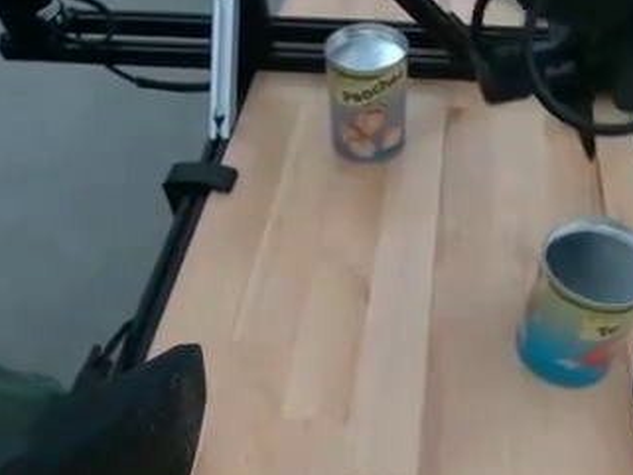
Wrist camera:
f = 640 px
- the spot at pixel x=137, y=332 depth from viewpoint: 0.478 m.
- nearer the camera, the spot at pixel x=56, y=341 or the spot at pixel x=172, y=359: The spot at pixel x=172, y=359.
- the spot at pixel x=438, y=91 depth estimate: 0.639 m.
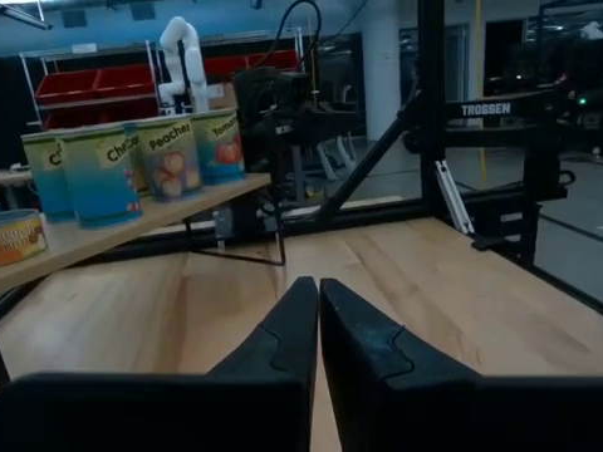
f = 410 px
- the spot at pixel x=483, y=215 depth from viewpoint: 0.808 m.
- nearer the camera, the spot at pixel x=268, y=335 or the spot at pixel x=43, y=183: The spot at pixel x=268, y=335.
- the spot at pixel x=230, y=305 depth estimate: 0.533 m.
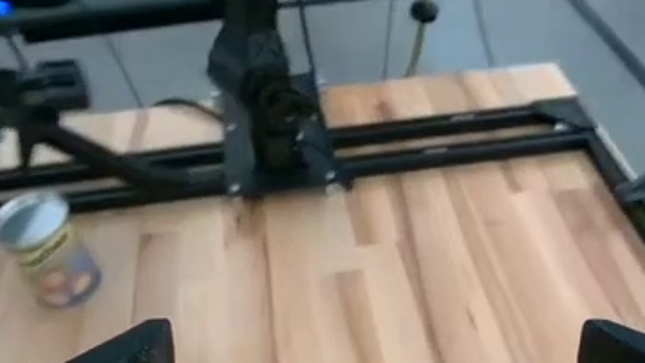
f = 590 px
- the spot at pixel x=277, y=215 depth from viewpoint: 0.658 m.
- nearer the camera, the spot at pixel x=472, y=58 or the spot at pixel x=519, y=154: The spot at pixel x=519, y=154.
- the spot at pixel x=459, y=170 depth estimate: 0.697 m.
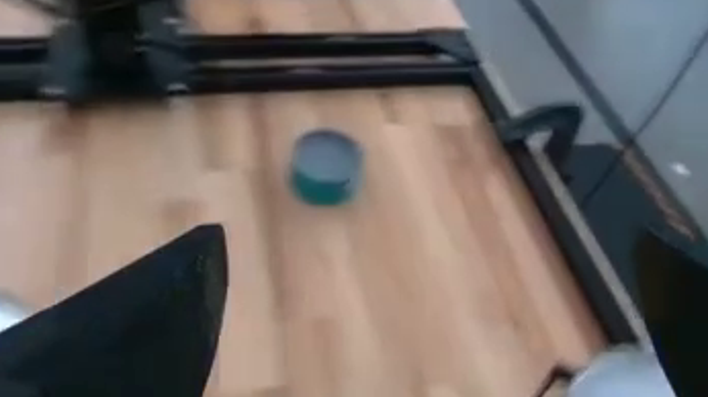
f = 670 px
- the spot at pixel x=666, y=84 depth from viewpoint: 2.339 m.
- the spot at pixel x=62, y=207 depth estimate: 0.548 m.
